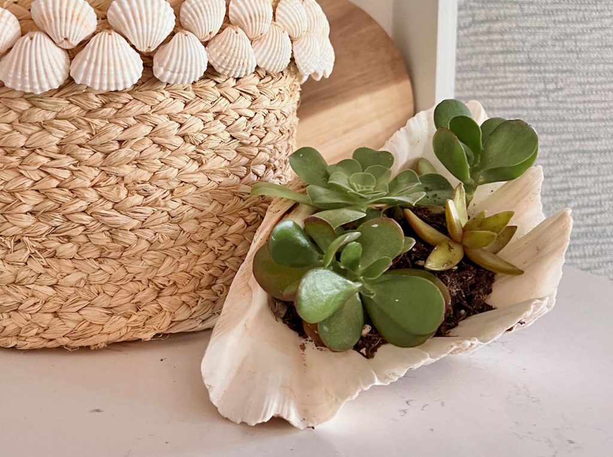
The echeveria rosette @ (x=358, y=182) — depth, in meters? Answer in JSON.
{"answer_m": 0.55}
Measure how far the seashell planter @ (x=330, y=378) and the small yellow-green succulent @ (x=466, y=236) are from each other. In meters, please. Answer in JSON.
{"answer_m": 0.11}
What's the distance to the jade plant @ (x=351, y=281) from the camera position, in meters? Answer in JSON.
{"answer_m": 0.51}
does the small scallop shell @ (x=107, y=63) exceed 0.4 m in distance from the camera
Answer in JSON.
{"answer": true}
